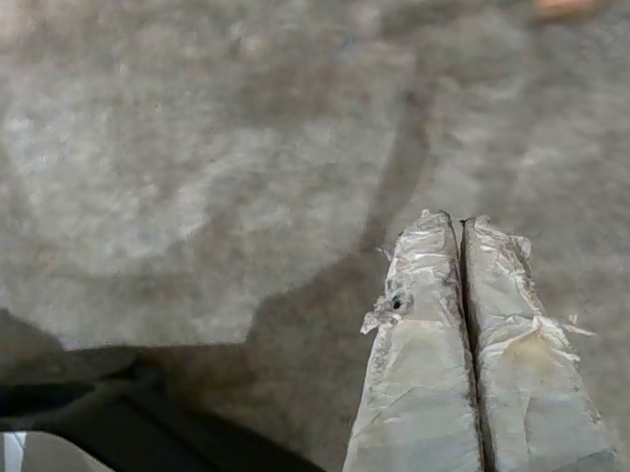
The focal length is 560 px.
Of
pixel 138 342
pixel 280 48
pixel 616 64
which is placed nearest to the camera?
pixel 616 64

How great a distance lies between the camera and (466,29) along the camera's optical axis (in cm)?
48.5

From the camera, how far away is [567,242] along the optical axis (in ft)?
1.578

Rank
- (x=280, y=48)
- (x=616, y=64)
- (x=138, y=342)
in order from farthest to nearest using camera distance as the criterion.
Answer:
(x=138, y=342), (x=280, y=48), (x=616, y=64)

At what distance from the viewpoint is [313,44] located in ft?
1.698

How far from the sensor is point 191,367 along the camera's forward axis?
577 mm

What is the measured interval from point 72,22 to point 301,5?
0.213 m

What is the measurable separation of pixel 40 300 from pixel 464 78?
464 mm

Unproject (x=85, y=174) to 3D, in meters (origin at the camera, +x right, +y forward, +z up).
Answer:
(-0.214, 0.580, 0.058)

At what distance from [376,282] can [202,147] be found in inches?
8.04

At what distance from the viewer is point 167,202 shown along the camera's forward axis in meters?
0.565

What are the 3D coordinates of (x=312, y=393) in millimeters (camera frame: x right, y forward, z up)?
(-1, 551, -154)

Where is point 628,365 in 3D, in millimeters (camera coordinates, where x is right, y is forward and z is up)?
(291, 477, -120)

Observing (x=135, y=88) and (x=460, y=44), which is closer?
(x=460, y=44)

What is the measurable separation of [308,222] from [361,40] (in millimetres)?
170

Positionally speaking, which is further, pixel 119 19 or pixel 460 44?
pixel 119 19

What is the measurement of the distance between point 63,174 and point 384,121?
31.2 centimetres

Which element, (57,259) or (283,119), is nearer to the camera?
(283,119)

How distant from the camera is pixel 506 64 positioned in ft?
1.574

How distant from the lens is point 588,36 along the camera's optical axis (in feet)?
1.514

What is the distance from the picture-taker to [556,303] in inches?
19.20

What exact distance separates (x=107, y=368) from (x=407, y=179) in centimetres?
35.5

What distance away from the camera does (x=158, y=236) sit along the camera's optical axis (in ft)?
1.871
